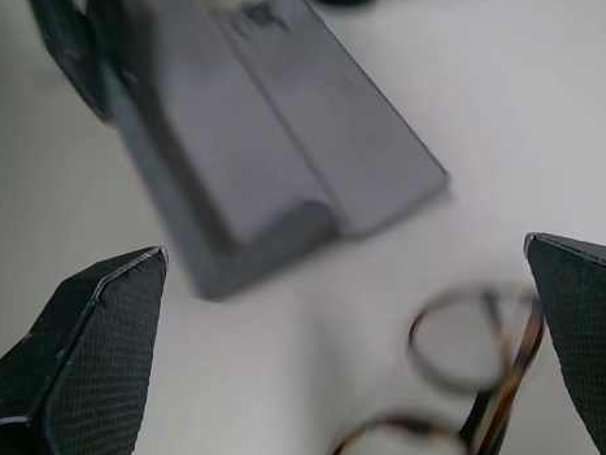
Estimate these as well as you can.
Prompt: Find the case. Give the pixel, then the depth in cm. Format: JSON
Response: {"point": [279, 128], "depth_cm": 21.6}

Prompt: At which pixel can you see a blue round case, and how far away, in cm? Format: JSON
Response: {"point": null, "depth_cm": null}

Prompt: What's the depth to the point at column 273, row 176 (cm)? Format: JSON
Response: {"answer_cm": 20.4}

